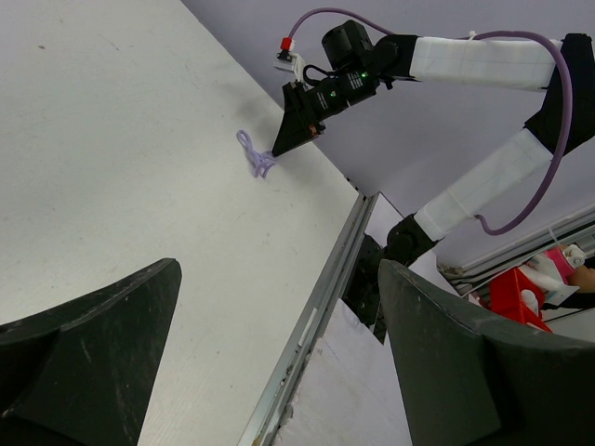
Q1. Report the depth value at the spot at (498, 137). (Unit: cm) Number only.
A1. 74.2

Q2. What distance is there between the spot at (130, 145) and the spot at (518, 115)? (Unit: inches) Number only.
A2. 27.8

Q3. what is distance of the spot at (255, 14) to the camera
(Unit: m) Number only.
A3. 0.779

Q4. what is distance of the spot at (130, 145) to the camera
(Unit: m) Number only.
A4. 0.465

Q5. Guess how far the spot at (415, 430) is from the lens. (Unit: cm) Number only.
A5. 10.7

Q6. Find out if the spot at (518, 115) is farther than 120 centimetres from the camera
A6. no

